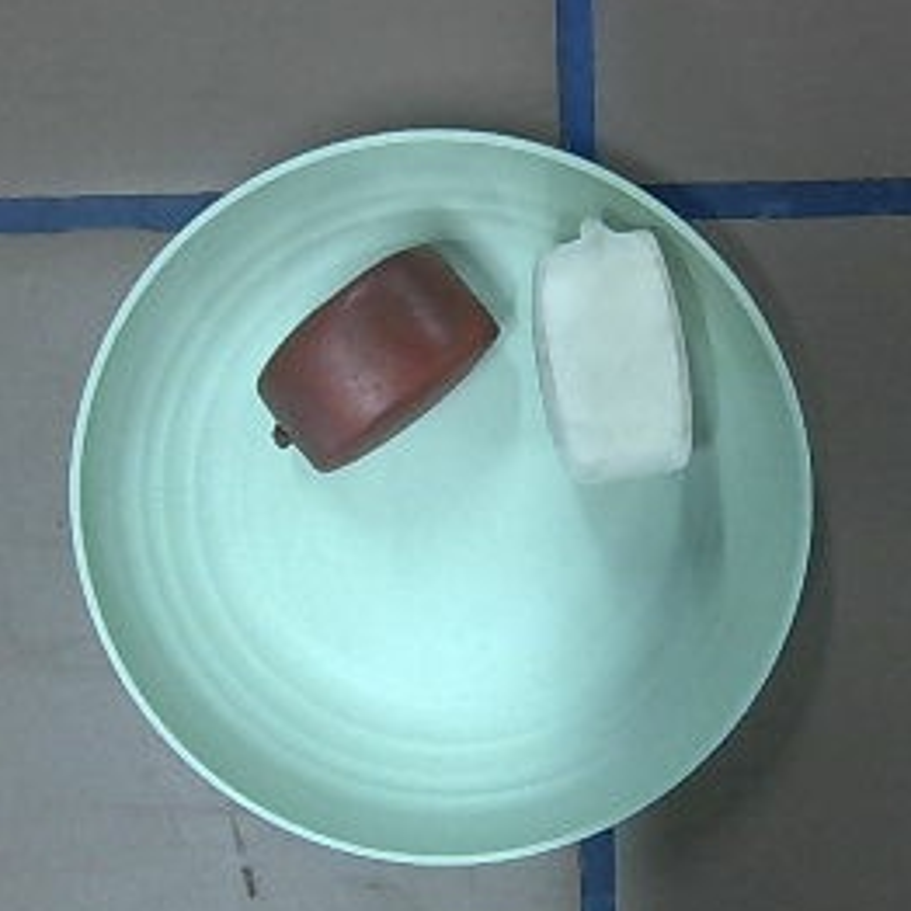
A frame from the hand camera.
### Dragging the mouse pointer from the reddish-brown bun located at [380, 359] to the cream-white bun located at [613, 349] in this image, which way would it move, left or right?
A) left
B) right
B) right

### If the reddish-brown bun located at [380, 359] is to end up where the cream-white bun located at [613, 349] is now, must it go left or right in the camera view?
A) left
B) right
B) right

